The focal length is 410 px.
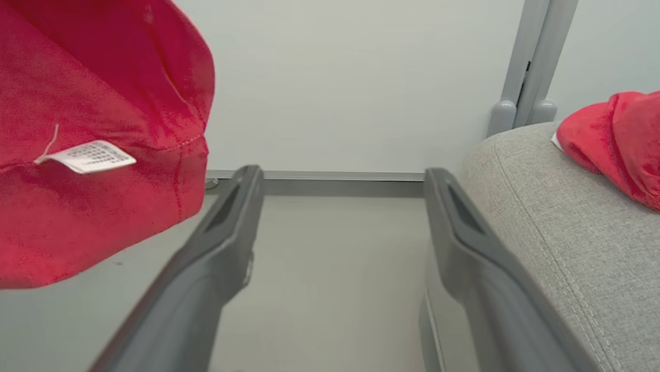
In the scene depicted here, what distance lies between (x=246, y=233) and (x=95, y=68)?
14.3cm

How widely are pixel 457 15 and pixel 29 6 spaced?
0.582m

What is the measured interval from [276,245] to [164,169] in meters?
0.551

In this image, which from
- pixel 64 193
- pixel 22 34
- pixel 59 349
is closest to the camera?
pixel 22 34

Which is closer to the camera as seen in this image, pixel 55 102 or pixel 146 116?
pixel 55 102

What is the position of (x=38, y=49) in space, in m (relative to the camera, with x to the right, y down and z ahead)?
(-0.123, -0.057, 0.163)

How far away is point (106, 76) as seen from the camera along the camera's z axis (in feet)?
0.612

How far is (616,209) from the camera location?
0.309 meters

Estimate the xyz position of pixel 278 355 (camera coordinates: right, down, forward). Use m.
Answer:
(-0.073, 0.240, 0.599)

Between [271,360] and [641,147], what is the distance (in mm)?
511

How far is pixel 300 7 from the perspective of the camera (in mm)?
602

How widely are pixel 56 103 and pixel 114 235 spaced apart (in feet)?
0.233

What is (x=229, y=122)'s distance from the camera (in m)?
0.735

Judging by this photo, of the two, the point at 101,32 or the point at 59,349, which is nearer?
the point at 101,32

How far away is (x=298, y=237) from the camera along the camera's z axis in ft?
2.536

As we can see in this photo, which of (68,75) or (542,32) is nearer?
(68,75)

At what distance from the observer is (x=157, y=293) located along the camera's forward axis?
0.244 ft

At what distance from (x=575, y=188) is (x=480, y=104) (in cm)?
39.1

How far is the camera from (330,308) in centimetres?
65.5

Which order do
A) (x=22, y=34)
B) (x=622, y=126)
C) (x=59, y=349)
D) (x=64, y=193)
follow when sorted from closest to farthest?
(x=22, y=34) → (x=64, y=193) → (x=622, y=126) → (x=59, y=349)

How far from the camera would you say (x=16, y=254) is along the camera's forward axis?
17.2 cm

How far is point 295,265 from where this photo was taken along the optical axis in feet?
2.373

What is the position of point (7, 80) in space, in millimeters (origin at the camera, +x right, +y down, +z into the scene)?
(-133, -43, 159)
